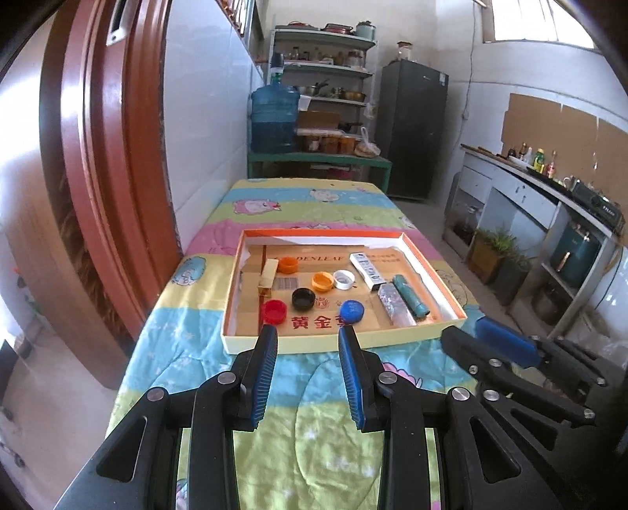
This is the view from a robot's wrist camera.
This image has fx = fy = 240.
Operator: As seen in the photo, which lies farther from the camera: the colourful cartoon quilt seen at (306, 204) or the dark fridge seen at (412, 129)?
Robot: dark fridge
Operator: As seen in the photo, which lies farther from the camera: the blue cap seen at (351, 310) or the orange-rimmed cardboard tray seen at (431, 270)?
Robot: orange-rimmed cardboard tray
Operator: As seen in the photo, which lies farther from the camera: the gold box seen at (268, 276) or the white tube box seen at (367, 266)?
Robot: white tube box
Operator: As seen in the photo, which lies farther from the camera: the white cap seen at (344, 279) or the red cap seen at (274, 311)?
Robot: white cap
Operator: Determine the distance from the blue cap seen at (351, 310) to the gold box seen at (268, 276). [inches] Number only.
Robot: 5
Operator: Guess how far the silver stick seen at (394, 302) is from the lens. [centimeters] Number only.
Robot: 30
